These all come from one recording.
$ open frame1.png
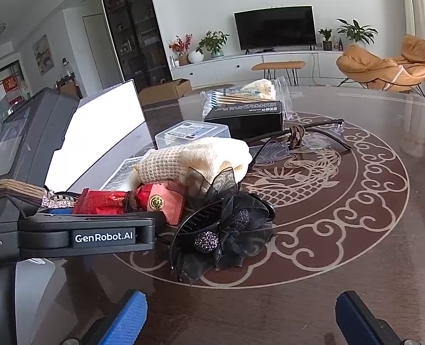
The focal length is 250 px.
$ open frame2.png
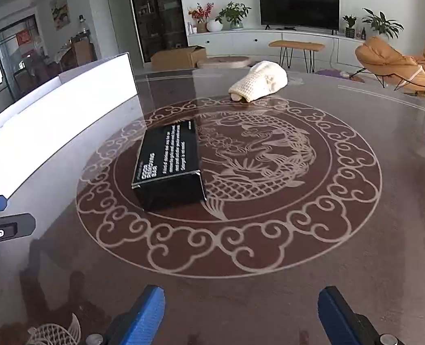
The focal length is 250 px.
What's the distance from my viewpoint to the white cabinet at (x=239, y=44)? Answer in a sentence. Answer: The white cabinet at (x=239, y=44) appears at a camera distance of 272.3 cm.
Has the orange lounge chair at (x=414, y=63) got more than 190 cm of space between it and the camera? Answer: No
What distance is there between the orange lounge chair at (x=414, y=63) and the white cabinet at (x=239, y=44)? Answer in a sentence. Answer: A string stretched from the orange lounge chair at (x=414, y=63) to the white cabinet at (x=239, y=44) would measure 203.4 cm.
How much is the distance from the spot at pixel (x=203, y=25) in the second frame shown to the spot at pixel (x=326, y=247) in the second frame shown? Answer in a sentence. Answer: distance from the spot at pixel (x=203, y=25) in the second frame shown to the spot at pixel (x=326, y=247) in the second frame shown is roughly 339.0 cm
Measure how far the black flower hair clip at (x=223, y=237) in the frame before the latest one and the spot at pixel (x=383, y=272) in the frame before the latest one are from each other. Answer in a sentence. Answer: distance from the black flower hair clip at (x=223, y=237) in the frame before the latest one to the spot at pixel (x=383, y=272) in the frame before the latest one is roughly 11.2 cm
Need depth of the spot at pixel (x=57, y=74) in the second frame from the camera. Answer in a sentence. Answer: From where the picture was taken, the spot at pixel (x=57, y=74) in the second frame is about 360.5 cm away.
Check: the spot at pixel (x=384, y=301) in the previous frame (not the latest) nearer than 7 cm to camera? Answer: No
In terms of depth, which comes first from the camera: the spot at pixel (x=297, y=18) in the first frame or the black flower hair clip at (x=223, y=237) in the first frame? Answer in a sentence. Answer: From the camera's viewpoint, the closer of the spot at pixel (x=297, y=18) in the first frame and the black flower hair clip at (x=223, y=237) in the first frame is the black flower hair clip at (x=223, y=237) in the first frame.
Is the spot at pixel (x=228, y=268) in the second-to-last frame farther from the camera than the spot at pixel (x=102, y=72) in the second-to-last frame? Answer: No
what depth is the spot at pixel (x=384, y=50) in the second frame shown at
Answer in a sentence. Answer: The estimated depth of the spot at pixel (x=384, y=50) in the second frame shown from the camera is 153.5 cm.
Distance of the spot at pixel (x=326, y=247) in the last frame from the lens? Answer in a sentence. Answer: The z-distance from the camera to the spot at pixel (x=326, y=247) in the last frame is 16.4 cm.
